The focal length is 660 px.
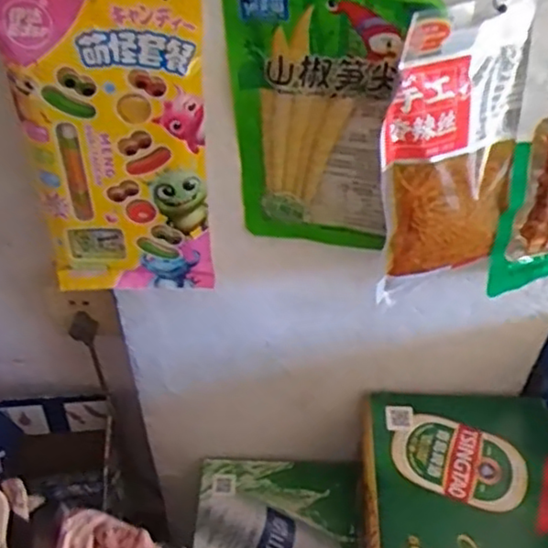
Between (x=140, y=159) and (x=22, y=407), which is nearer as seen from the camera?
(x=140, y=159)

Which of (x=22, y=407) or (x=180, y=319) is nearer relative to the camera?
(x=180, y=319)

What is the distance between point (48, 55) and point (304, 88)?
0.660 ft

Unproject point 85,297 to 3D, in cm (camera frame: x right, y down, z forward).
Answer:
(-23.4, 2.9, 81.8)

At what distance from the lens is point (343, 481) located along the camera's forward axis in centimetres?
91.0

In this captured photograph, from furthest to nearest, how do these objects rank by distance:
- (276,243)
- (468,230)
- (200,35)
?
(276,243) > (468,230) > (200,35)

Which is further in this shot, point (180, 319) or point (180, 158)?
point (180, 319)

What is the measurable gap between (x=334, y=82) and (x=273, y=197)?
13.3 cm

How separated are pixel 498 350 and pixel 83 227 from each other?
46.7cm

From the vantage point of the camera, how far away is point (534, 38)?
47.0 cm

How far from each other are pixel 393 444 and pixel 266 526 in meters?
0.235

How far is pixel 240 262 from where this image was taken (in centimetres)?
66.5

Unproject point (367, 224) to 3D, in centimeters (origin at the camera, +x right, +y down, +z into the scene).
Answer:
(8.3, -4.4, 58.6)

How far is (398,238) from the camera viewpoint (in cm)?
54.3

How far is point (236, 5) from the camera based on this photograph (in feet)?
1.566

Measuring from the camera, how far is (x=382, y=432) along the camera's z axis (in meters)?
0.766

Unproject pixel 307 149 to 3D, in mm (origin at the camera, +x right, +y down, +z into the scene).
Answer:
(28, -105, 554)

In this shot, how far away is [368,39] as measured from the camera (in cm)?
47.1

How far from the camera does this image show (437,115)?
0.475 meters

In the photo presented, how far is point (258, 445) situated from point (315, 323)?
284 millimetres

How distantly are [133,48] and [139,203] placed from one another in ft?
0.470

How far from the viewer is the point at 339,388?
828mm

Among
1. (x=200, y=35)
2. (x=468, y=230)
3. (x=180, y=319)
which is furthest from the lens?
(x=180, y=319)
